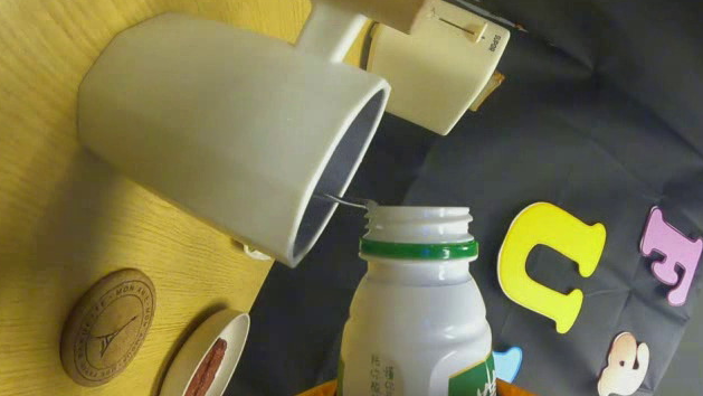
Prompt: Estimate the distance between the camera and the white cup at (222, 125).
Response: 9.7 cm

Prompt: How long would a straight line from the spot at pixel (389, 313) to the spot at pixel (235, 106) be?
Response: 8.1 cm

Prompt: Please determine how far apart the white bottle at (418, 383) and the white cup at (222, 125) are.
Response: 10.0 cm

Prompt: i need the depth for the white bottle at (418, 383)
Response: 9.1 cm

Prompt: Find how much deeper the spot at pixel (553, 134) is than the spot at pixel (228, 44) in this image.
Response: 75.9 cm

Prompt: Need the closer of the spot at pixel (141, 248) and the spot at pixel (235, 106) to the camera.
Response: the spot at pixel (235, 106)

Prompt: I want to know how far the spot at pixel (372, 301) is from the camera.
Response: 10.7 cm

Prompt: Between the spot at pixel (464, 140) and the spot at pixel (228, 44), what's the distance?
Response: 81.4 cm

